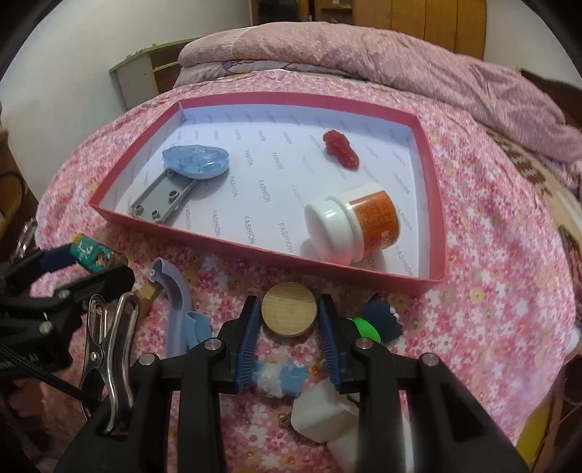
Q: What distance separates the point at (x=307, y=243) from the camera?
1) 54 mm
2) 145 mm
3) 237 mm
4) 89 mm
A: 2
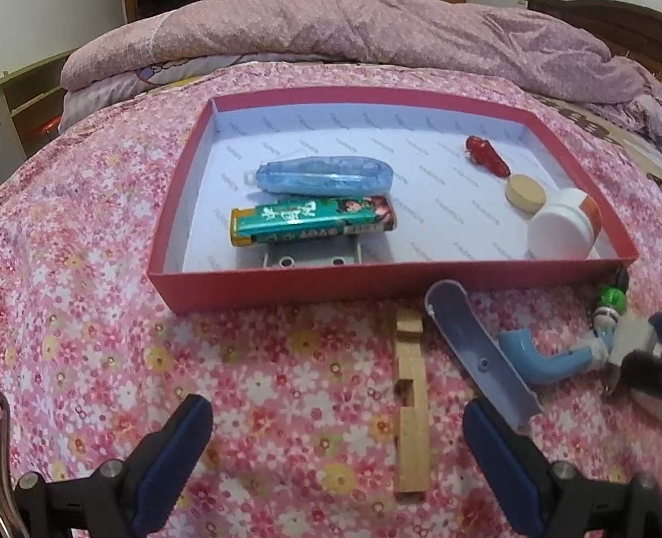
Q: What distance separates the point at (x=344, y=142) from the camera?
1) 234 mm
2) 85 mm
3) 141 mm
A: 1
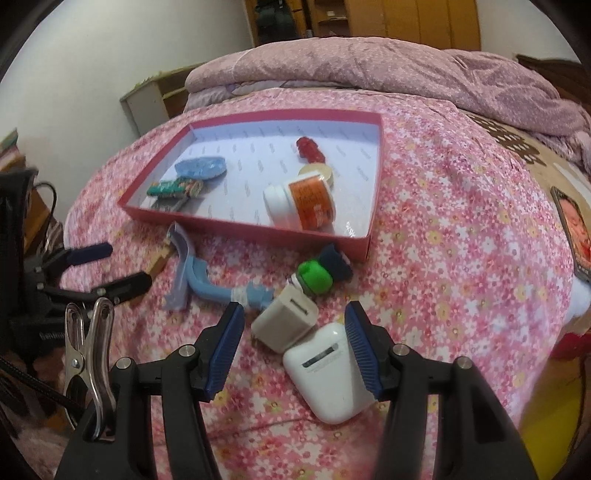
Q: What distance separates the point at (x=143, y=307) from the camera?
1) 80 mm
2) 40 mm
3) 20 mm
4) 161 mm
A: 4
